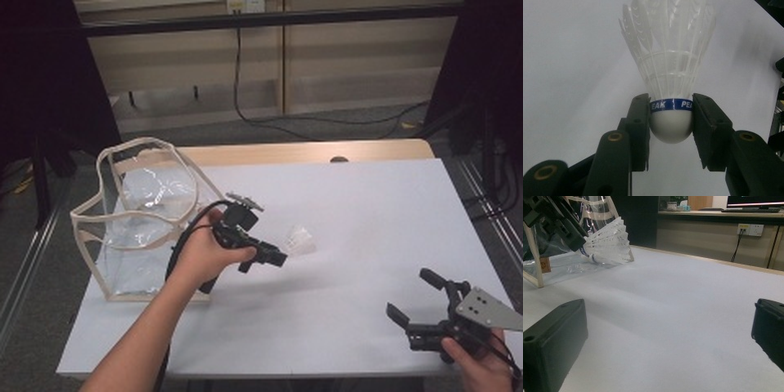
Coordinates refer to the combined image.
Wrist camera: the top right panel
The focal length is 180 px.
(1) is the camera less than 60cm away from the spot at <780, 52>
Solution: yes
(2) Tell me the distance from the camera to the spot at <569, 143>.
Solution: Roughly 16.0cm.
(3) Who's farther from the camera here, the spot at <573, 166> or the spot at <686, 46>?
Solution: That's the spot at <686, 46>.
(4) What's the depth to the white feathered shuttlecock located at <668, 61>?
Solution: 9.1cm.
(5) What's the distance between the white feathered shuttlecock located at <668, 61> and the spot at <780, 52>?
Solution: It's about 38.4cm.
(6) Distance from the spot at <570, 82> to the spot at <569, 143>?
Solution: Around 6.0cm, point to point.
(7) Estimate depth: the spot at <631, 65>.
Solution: I'd say 21.4cm.
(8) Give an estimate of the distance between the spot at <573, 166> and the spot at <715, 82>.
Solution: Roughly 23.6cm.
